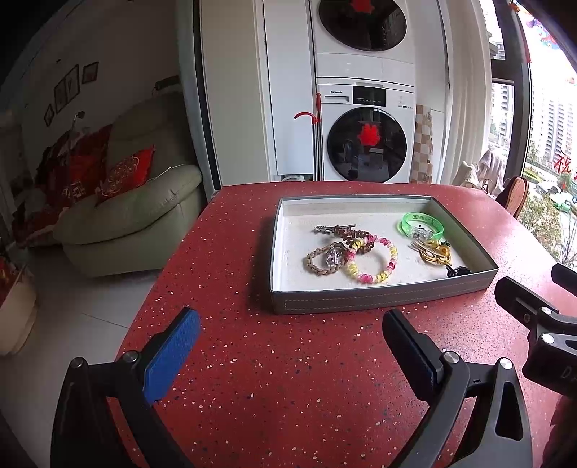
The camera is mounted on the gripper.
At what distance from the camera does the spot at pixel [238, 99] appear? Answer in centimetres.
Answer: 81.8 cm
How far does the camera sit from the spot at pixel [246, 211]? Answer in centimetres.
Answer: 42.5 cm
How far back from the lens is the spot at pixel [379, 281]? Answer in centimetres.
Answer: 24.3 cm
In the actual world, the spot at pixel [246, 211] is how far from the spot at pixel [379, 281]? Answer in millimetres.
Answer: 284 mm
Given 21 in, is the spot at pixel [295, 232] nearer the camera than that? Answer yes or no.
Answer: yes
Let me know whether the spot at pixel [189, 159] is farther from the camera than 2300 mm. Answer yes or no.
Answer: no
